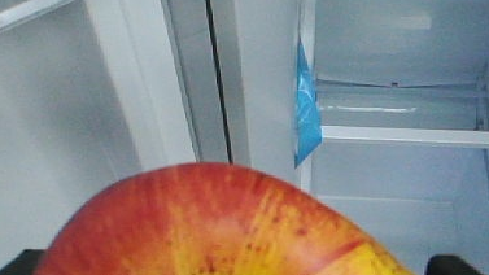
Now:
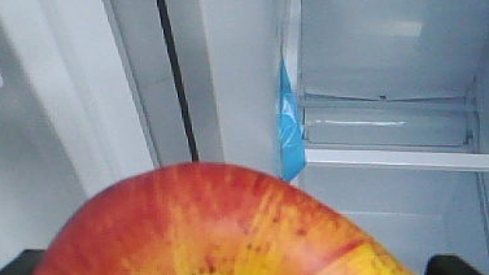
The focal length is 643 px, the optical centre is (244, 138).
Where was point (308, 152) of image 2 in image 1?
[323, 128]
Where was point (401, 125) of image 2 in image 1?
[412, 110]
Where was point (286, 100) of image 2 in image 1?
[302, 77]
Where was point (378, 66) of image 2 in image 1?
[389, 52]
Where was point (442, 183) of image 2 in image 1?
[452, 169]
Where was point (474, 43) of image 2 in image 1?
[485, 29]
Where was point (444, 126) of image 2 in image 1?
[454, 112]
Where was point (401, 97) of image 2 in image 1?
[412, 83]
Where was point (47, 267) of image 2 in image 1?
on the gripper
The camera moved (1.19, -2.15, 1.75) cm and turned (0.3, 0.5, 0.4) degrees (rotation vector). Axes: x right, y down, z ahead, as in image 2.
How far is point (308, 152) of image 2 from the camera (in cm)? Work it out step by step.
Same point in image 1: (323, 128)
Lens distortion: small
Corrected for the turn = (323, 128) rotated by (-0.3, -0.5, -0.4) degrees = (317, 131)
Parallax in y = 131 - 152 = -21 px
Pixels from centre = 131 - 138 = -7 px
Depth = (focal length * move down - pixels from centre * move ahead) / parallax = (643 * (-2.15) - (-7) * 1.75) / (-21) = (-1382.45 - (-12.25)) / (-21) = -1370.2 / (-21) = 65.2 cm
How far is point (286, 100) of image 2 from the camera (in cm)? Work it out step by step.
Same point in image 1: (302, 77)
Lens distortion: small
Corrected for the turn = (302, 77) rotated by (-0.3, -0.5, -0.4) degrees = (296, 80)
Parallax in y = 80 - 100 = -20 px
Pixels from centre = 80 - 138 = -58 px
Depth = (focal length * move down - pixels from centre * move ahead) / parallax = (643 * (-2.15) - (-58) * 1.75) / (-20) = (-1382.45 - (-101.5)) / (-20) = -1280.95 / (-20) = 64.0 cm
